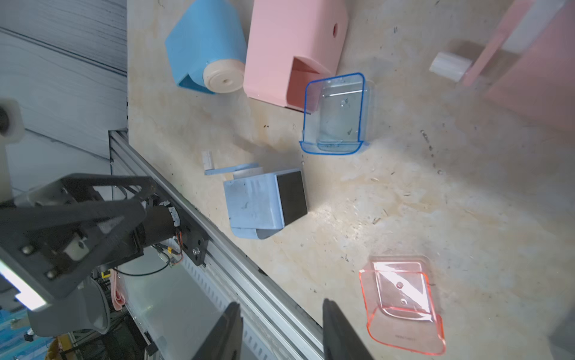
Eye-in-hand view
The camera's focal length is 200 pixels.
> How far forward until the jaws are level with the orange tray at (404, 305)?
~61 millimetres.
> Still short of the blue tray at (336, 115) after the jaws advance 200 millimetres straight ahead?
No.
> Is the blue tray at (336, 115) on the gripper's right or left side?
Right.
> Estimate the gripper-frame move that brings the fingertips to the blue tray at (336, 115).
48 millimetres right, 63 millimetres up and 137 millimetres forward.
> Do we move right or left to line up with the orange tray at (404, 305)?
Right.
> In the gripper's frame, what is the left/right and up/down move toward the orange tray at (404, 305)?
111 millimetres right and 83 millimetres down.
